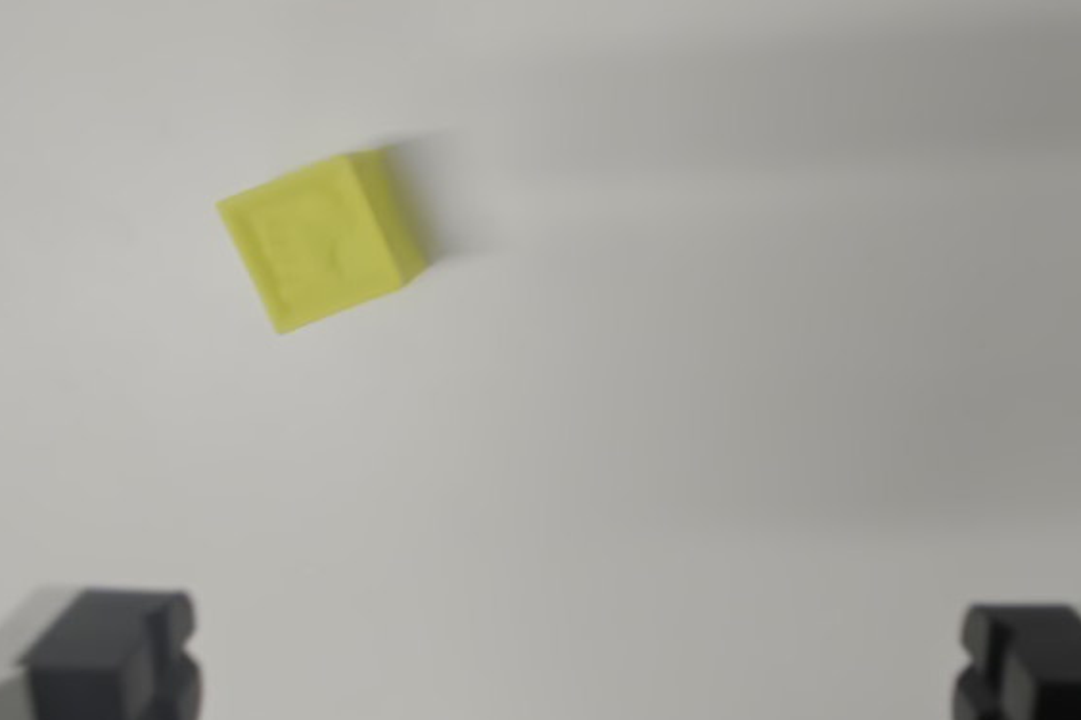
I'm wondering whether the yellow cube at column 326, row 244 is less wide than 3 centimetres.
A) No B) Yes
A) No
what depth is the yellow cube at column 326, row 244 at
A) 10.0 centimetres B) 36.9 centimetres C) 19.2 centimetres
B) 36.9 centimetres
